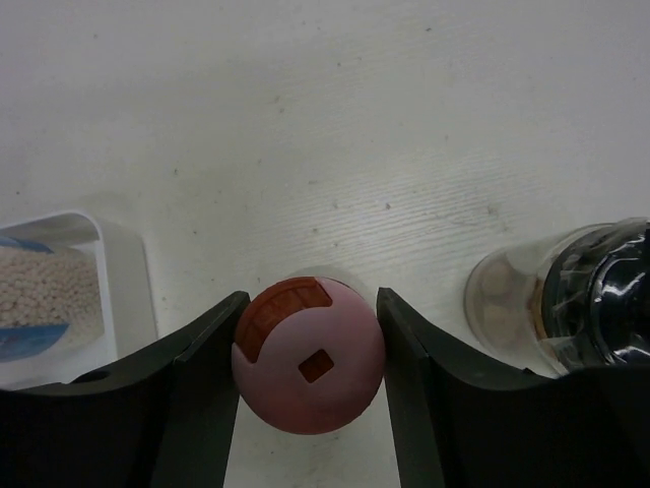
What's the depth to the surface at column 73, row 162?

25.1 cm

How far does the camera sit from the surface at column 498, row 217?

23.4 cm

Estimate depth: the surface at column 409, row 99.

24.6 cm

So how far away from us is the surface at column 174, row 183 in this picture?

24.6 cm

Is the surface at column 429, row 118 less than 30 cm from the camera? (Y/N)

Y

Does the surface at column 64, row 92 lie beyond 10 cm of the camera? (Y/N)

Y

